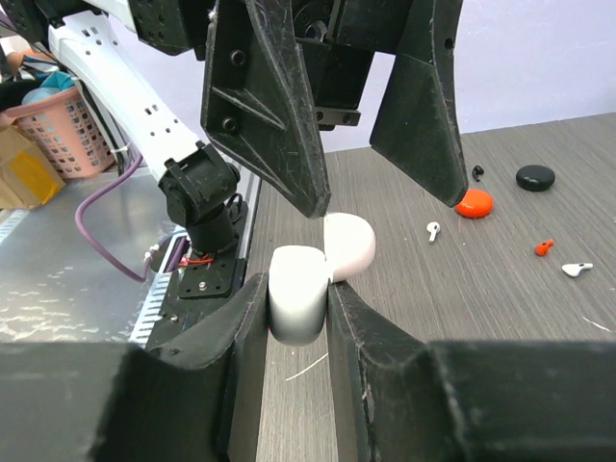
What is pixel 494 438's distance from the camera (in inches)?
1.13

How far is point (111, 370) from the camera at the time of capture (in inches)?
1.30

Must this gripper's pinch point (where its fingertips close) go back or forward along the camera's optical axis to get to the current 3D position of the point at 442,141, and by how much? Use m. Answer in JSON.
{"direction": "forward", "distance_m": 0.030}

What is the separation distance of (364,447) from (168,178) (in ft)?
1.370

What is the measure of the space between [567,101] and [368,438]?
85.5cm

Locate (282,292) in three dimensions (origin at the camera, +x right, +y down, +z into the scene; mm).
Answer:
(-7, 18, 122)

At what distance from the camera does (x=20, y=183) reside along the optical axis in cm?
69.8

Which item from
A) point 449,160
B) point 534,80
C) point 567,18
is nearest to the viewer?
point 449,160

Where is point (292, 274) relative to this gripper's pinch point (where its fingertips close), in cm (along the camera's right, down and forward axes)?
(-0.1, -0.5, -2.7)

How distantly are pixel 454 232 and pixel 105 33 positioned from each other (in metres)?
0.484

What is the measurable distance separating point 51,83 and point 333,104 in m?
0.735

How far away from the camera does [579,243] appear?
17.60 inches

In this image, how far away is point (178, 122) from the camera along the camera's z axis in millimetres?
451

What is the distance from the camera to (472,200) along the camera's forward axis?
50.9 cm

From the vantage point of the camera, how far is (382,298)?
0.435m

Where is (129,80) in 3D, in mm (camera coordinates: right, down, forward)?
(-197, -176, 425)

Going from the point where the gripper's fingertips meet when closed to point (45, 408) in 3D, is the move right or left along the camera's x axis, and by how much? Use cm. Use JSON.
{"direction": "left", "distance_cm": 1.9}

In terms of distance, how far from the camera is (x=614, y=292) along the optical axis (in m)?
0.391

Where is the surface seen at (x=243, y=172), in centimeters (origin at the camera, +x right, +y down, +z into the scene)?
(-11.3, -11.8, 71.3)

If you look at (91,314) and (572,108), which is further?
(572,108)

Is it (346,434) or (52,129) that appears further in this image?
(52,129)

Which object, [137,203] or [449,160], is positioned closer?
[449,160]

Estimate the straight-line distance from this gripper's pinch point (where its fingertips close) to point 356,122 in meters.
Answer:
0.124

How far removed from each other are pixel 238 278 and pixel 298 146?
14.83 inches

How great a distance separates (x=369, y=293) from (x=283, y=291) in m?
0.338

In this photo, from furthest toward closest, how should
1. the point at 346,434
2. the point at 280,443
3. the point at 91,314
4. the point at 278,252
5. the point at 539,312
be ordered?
the point at 91,314, the point at 539,312, the point at 280,443, the point at 278,252, the point at 346,434

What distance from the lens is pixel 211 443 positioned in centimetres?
6.4
